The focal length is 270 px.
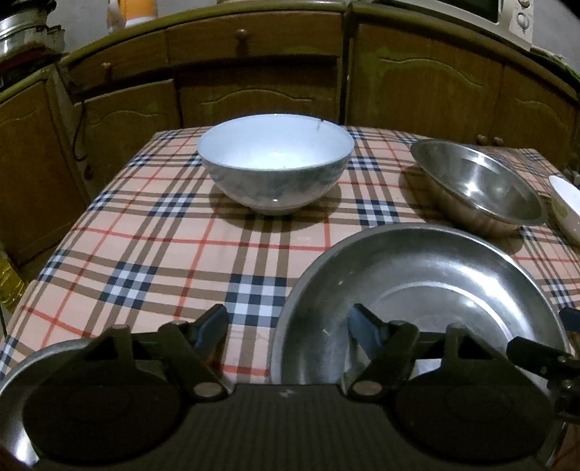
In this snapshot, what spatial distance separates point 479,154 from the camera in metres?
0.272

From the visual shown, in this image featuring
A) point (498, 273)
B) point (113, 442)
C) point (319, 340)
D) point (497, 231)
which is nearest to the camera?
point (113, 442)

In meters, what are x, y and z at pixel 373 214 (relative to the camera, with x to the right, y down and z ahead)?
(0.080, -0.031, 0.246)

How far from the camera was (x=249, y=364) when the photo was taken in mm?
147

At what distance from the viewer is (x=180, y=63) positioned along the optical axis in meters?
0.463

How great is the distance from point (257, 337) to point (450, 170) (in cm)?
28.5

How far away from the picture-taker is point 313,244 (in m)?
0.218

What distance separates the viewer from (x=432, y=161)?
0.875ft

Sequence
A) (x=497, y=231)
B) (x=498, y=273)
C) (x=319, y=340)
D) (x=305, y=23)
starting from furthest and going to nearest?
1. (x=305, y=23)
2. (x=497, y=231)
3. (x=498, y=273)
4. (x=319, y=340)

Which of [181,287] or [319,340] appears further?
[181,287]

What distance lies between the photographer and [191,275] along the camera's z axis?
192 millimetres

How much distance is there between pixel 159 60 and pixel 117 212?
0.462 metres

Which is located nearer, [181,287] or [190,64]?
[181,287]

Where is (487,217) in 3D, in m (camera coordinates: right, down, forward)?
(0.172, -0.026, 0.187)

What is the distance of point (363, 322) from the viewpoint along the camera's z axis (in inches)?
5.10

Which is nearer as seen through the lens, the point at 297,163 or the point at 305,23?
the point at 297,163

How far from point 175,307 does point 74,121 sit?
0.802 meters

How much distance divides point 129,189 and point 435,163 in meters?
0.356

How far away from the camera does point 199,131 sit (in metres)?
0.406

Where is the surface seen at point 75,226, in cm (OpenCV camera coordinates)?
(-22.8, -2.3, 22.2)

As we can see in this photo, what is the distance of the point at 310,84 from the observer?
0.508 m

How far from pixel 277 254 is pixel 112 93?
683 millimetres

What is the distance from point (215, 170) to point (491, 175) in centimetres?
32.1
